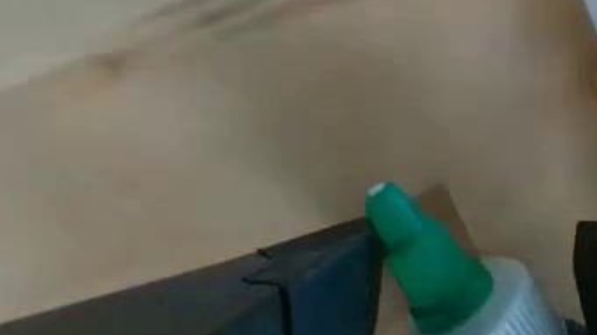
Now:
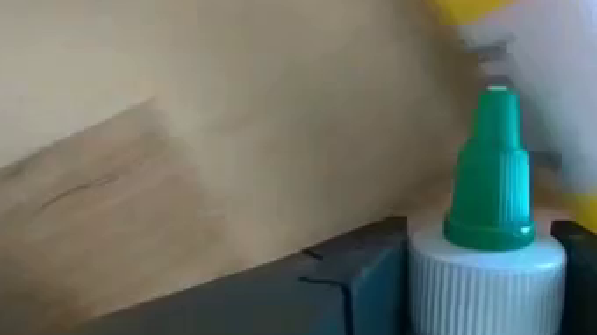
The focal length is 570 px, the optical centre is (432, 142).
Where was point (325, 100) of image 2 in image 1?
out of view
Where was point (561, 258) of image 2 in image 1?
on the gripper
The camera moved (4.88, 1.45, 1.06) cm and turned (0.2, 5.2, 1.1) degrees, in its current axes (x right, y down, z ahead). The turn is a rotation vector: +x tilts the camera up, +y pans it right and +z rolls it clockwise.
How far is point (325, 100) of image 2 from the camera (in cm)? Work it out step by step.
Match in image 1: out of view, so can't triangulate
Depth by eye ~ 11.8 cm
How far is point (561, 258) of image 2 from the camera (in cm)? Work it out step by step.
Match in image 1: it moves with the camera, so can't triangulate
Depth by eye ~ 8.8 cm
